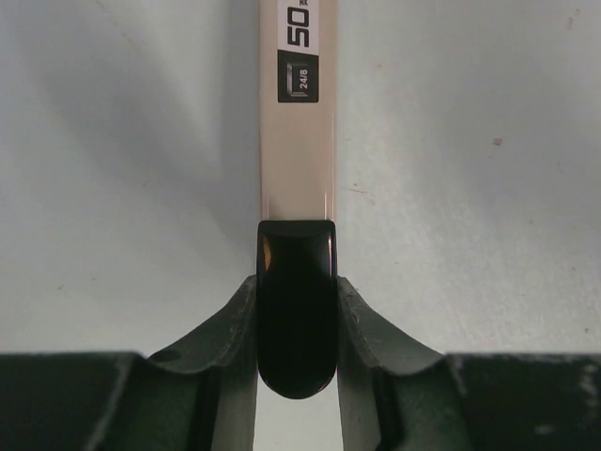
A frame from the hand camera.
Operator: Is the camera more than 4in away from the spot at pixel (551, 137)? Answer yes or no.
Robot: Yes
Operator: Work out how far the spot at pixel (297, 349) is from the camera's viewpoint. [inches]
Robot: Approximately 4.8in.
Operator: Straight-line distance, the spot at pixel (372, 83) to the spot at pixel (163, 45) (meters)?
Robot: Around 0.086m.
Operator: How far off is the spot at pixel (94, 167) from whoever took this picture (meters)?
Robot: 0.156m or so.
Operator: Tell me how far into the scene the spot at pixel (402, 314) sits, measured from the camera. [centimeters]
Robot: About 19.7cm.
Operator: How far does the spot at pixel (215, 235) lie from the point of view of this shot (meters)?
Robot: 0.172m, roughly.
